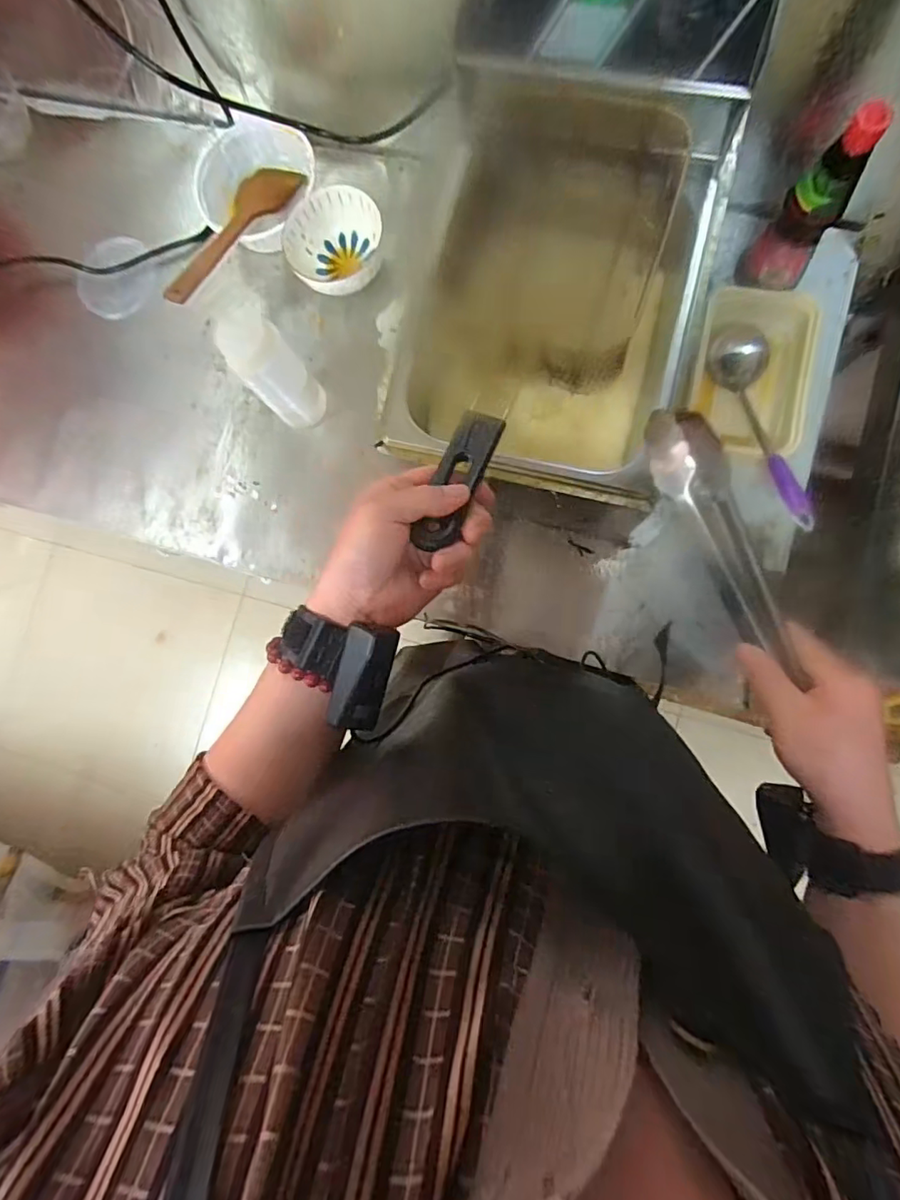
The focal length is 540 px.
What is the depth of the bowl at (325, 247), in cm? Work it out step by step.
Opposite edges: (335, 184), (335, 297)
True size ≈ 15.0 cm
Size in the image = 297 - 184 = 113 px
Distance = focal length * true size / size in the image = 540 * 15.0 / 113 = 71.7 cm
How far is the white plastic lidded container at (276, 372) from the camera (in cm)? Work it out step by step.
Opposite edges: (226, 309), (311, 427)
True size ≈ 17.1 cm
Size in the image = sqrt((311 - 226)^2 + (427 - 309)^2) = 145 px
Distance = focal length * true size / size in the image = 540 * 17.1 / 145 = 63.7 cm
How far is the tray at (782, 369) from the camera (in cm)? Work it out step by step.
Opposite edges: (766, 290), (742, 453)
True size ≈ 19.4 cm
Size in the image = sqrt((766 - 742)^2 + (453 - 290)^2) = 165 px
Distance = focal length * true size / size in the image = 540 * 19.4 / 165 = 63.5 cm
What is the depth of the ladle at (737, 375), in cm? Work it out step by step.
Opposite edges: (747, 328), (803, 531)
True size ≈ 23.8 cm
Size in the image = sqrt((803 - 747)^2 + (531 - 328)^2) = 211 px
Distance = focal length * true size / size in the image = 540 * 23.8 / 211 = 60.9 cm
